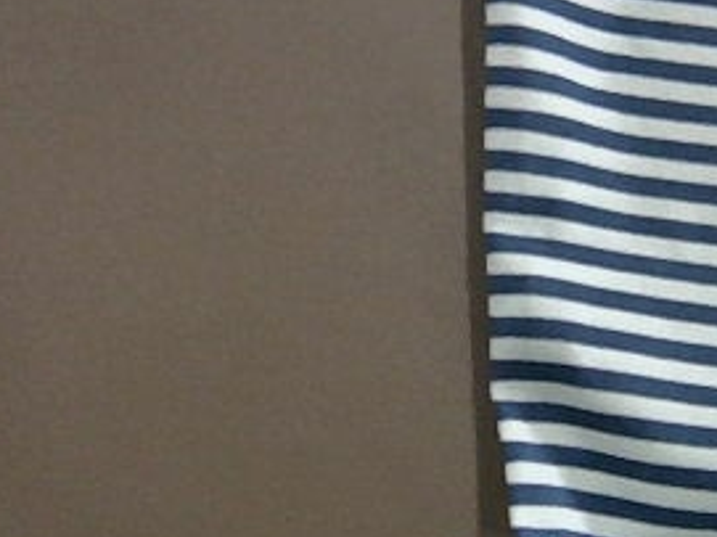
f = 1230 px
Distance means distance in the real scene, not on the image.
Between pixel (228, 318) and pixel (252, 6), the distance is 4.8 cm.
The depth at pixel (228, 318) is 18.4 cm.
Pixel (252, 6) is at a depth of 19.2 cm.
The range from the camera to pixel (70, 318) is 18.6 cm.
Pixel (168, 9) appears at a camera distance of 19.3 cm.
